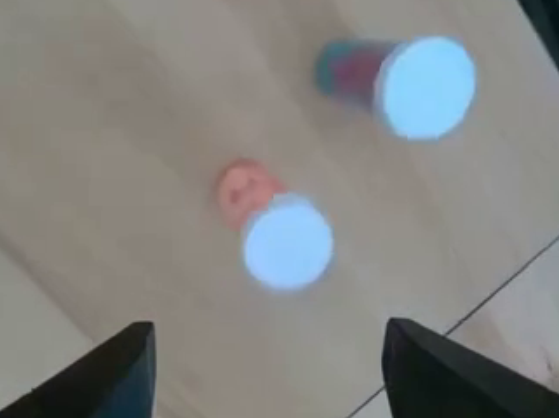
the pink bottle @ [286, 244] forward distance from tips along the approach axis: 0.06 m
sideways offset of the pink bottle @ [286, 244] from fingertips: Right 0.01 m
